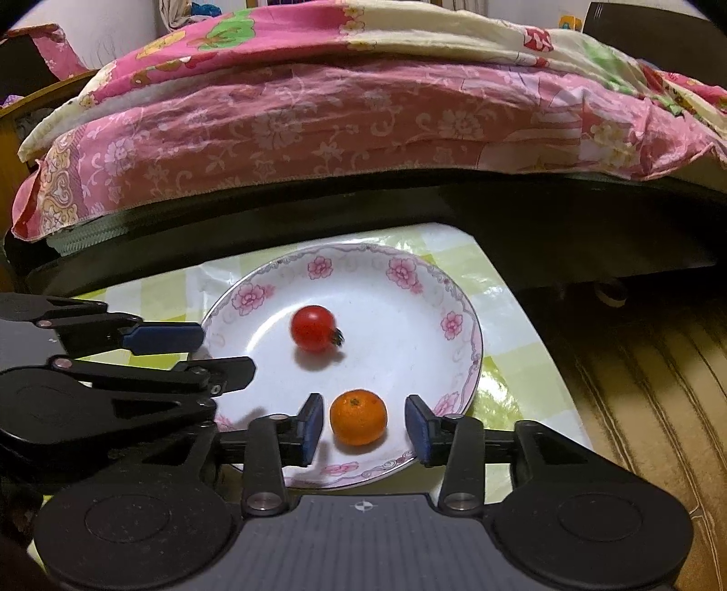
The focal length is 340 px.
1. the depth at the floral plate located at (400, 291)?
241 millimetres
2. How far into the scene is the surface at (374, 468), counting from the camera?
143 millimetres
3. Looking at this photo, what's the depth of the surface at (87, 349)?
127 millimetres
